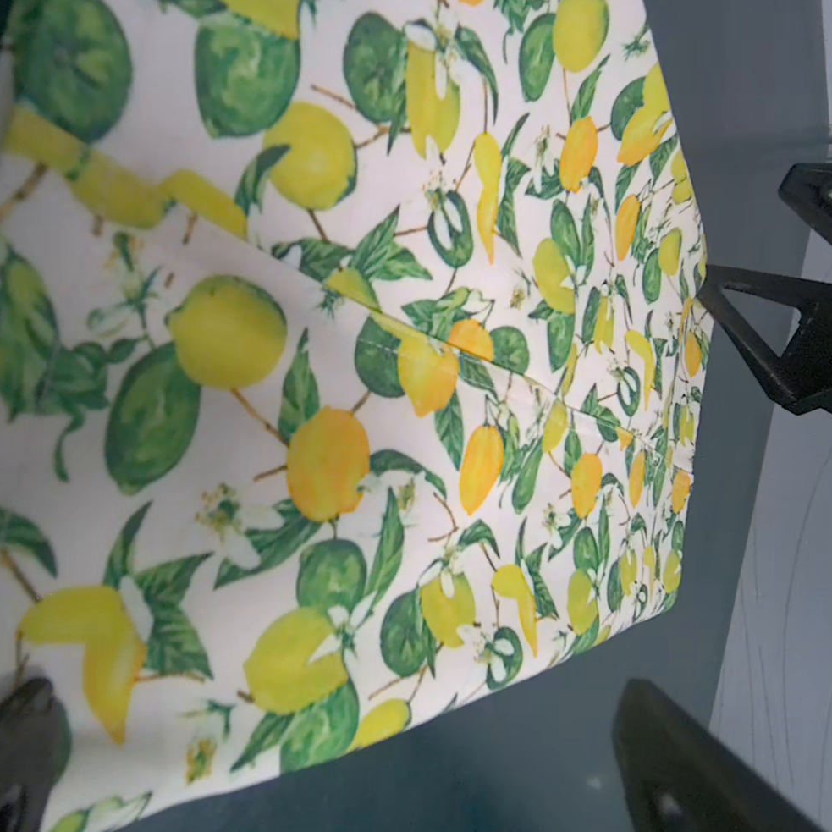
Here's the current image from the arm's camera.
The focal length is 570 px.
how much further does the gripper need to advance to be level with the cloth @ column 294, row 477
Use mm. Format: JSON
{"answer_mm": 43}
